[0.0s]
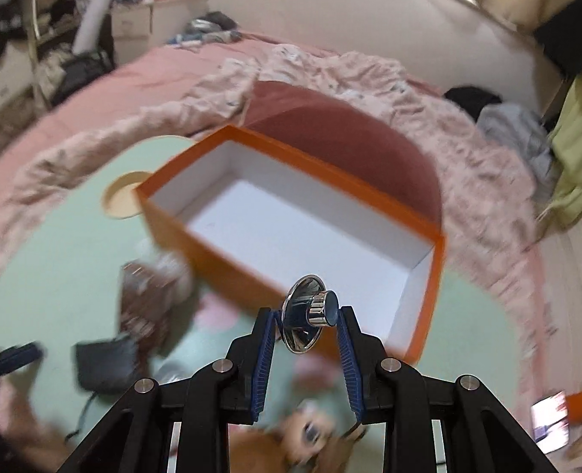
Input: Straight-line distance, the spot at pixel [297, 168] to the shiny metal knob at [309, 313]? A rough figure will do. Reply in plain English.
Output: From the spot at pixel [297, 168] to the shiny metal knob at [309, 313] it is 0.16 m.
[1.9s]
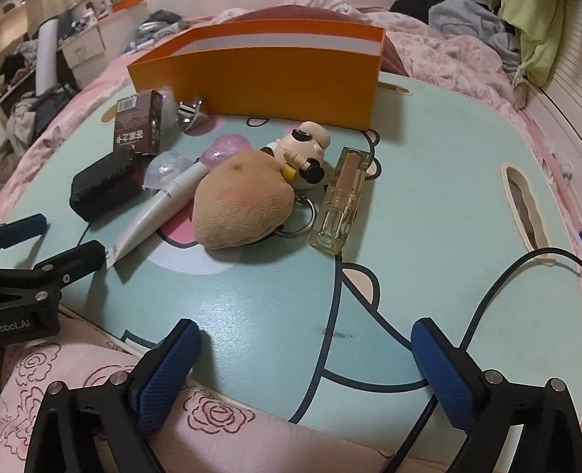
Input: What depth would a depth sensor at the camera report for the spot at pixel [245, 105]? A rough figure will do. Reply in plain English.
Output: Seen from the camera, the spot at pixel [245, 105] lies at a depth of 0.20 m.
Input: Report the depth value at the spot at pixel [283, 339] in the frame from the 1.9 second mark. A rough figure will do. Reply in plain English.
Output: The photo places the spot at pixel [283, 339] in the frame from the 1.9 second mark at a depth of 0.11 m.
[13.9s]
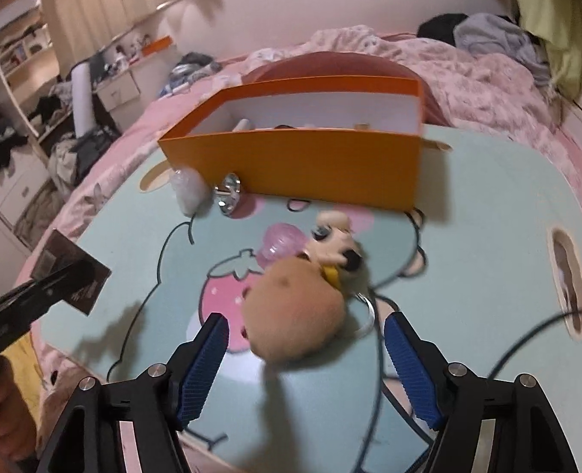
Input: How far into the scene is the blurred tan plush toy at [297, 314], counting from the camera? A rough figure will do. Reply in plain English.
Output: Measured from the camera, the blurred tan plush toy at [297, 314] is 0.12 m away.
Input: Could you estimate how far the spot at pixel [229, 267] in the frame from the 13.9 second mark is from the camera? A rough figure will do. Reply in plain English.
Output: The spot at pixel [229, 267] in the frame from the 13.9 second mark appears at a camera distance of 0.19 m.
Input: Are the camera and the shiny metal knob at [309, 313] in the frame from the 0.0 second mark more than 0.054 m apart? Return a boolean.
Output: True
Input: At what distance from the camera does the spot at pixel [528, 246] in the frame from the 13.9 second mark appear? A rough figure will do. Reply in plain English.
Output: The depth of the spot at pixel [528, 246] in the frame from the 13.9 second mark is 0.14 m.
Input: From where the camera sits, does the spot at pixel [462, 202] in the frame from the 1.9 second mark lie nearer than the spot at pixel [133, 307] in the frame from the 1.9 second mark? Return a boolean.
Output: False
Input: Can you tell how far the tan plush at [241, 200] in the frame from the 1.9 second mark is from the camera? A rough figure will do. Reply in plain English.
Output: From where the picture was taken, the tan plush at [241, 200] in the frame from the 1.9 second mark is about 0.12 m away.
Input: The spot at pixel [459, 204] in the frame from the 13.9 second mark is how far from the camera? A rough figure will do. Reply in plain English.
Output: The camera is separated from the spot at pixel [459, 204] in the frame from the 13.9 second mark by 0.18 m.
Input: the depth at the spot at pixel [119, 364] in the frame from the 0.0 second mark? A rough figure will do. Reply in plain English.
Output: The z-distance from the camera to the spot at pixel [119, 364] in the frame from the 0.0 second mark is 0.14 m.
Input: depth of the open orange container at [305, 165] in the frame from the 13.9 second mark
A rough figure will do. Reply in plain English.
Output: From the lens, the open orange container at [305, 165] in the frame from the 13.9 second mark is about 0.19 m away.
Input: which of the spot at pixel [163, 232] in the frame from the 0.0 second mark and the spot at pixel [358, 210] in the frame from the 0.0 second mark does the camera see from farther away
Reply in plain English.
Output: Comparing how far the spot at pixel [163, 232] in the frame from the 0.0 second mark and the spot at pixel [358, 210] in the frame from the 0.0 second mark are from the camera, the farther is the spot at pixel [358, 210] in the frame from the 0.0 second mark.
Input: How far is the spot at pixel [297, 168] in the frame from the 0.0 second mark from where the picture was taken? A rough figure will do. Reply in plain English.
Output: In camera coordinates, the spot at pixel [297, 168] in the frame from the 0.0 second mark has a depth of 0.24 m.
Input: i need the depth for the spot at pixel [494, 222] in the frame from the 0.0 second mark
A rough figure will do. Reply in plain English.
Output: The spot at pixel [494, 222] in the frame from the 0.0 second mark is at a depth of 0.43 m.
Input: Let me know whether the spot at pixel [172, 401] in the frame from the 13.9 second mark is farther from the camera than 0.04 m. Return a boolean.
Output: True
